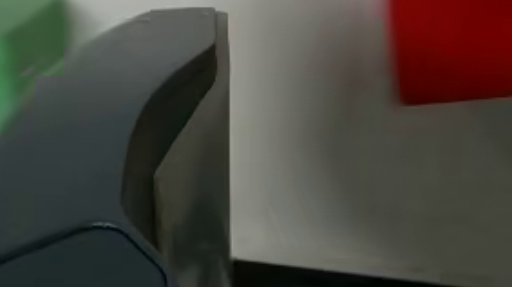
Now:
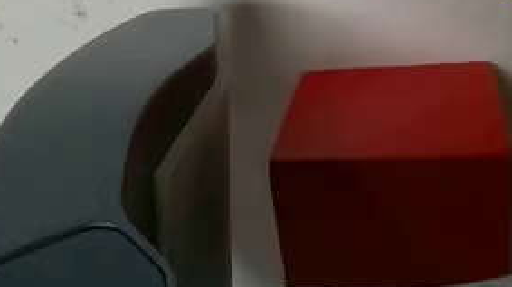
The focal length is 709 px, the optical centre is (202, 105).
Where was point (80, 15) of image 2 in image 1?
out of view
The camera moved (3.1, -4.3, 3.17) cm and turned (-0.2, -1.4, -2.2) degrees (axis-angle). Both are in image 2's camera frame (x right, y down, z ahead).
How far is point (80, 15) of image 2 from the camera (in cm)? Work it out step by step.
Same point in image 1: out of view, so can't triangulate
Depth ≈ 15.9 cm
